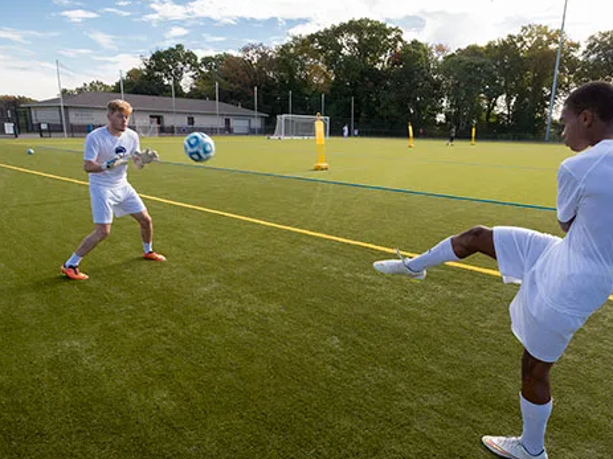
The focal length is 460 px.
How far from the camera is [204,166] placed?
18351mm

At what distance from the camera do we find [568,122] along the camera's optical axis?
2167mm

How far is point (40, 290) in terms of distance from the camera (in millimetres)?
5332

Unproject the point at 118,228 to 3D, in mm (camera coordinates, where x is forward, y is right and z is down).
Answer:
(8161, -3215, -18)

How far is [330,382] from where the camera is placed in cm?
330

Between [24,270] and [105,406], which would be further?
[24,270]

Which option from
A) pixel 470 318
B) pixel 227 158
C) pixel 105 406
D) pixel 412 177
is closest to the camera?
pixel 105 406

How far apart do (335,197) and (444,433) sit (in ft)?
28.0

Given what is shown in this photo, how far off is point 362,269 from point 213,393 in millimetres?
2947

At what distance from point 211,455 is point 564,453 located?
6.75ft

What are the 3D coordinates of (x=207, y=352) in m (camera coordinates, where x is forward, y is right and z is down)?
(3.80, -0.80, 1.01)

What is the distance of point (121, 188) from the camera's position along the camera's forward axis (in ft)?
19.2

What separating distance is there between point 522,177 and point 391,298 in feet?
41.8

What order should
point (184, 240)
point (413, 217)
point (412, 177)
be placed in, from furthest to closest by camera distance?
point (412, 177) > point (413, 217) > point (184, 240)

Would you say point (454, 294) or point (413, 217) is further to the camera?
point (413, 217)

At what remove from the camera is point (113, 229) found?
8071mm

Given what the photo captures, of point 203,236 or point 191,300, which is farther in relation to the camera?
point 203,236

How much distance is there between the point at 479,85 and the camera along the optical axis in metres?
65.0

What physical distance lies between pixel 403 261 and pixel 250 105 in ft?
265

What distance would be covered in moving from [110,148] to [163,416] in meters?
3.70

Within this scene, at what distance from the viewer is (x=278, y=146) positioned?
35.7m

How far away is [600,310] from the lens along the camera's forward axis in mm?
4304

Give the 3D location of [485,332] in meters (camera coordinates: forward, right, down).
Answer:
(4.02, 1.64, 0.94)
